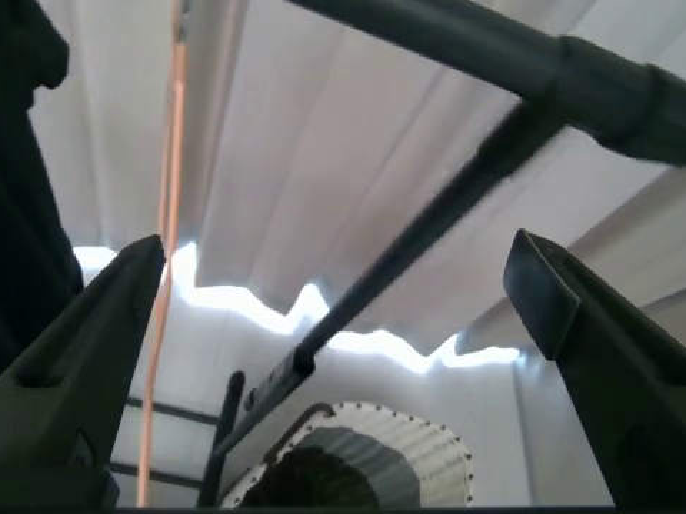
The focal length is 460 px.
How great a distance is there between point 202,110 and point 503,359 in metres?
1.221

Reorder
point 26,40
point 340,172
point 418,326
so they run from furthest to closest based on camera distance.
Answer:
point 418,326
point 340,172
point 26,40

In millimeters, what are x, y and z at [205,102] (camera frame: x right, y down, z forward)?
(-231, -260, 757)

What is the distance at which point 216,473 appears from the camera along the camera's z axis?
104.4 centimetres

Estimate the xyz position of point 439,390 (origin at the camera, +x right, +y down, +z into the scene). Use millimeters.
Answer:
(288, 401, 1418)

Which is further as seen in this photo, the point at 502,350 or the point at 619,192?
the point at 502,350

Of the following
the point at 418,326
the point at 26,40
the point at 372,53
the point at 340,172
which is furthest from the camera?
the point at 418,326

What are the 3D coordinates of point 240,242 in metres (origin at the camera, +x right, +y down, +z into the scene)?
(-0.239, -0.036, 1.072)

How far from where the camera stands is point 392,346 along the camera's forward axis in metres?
1.371

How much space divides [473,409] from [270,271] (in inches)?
30.23

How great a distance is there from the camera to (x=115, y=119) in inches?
32.03

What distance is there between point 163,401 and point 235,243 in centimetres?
43.4

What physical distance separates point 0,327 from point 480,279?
2.930 feet

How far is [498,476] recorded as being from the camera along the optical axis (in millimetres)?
1380

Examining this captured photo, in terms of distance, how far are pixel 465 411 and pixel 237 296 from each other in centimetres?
76.4

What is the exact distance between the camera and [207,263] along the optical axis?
1.169 m

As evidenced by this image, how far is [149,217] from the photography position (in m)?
1.038

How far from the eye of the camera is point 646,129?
0.239 metres

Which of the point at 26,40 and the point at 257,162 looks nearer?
the point at 26,40

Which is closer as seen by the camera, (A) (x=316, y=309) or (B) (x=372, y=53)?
(B) (x=372, y=53)

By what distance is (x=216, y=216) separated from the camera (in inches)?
39.81

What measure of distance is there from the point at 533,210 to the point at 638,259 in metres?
0.312

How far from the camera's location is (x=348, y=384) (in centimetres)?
130.3
